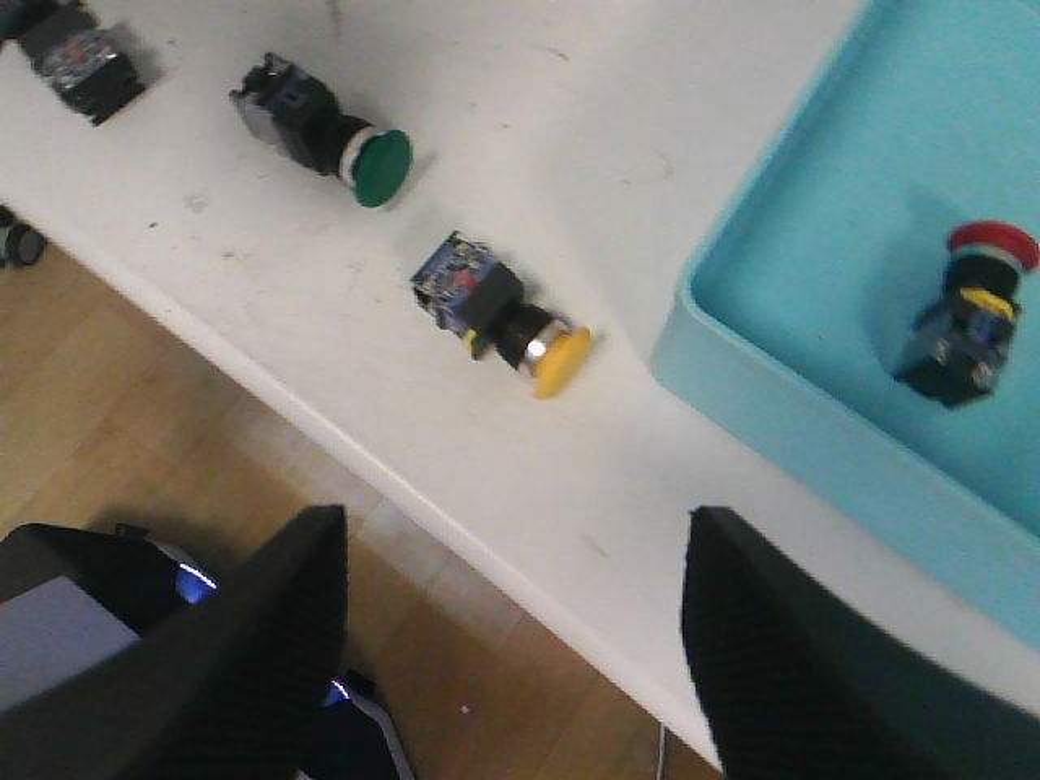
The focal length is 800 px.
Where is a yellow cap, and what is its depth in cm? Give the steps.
Pixel: (564, 356)
Edge pixels: (535, 395), (584, 329)
Size in the image = √((584 - 535)² + (395 - 329)²) = 82 px
Physical size ≈ 3.5 cm
Depth = focal length · physical size / size in the image = 800 · 3.5 / 82 = 34.1 cm
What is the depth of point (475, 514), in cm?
34.9
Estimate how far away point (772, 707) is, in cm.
8.3
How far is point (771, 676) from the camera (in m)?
0.084
